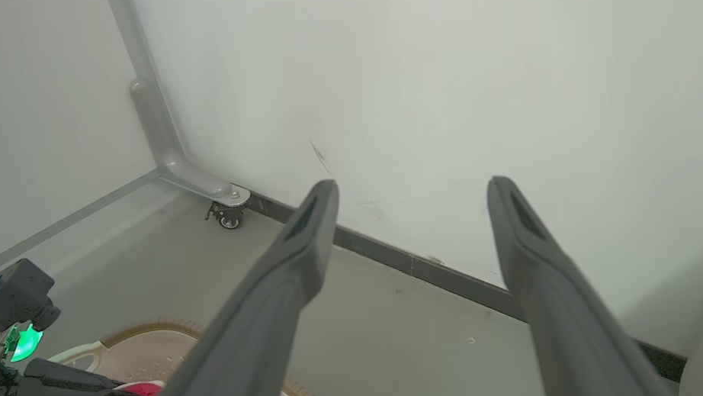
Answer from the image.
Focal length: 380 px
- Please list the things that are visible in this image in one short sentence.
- The image shows two grey gripper fingers, a white wall with a dark baseboard, a white panel on a grey frame with a caster wheel, a round pinkish object, and a dark device with a green light.
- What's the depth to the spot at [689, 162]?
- 0.288 m
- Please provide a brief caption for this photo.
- Open gripper facing a scuffed white wall
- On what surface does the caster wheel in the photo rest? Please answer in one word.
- Floor
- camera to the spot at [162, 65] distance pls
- 0.632 m
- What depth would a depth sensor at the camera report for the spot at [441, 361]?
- 0.484 m
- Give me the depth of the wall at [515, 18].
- 0.306 m
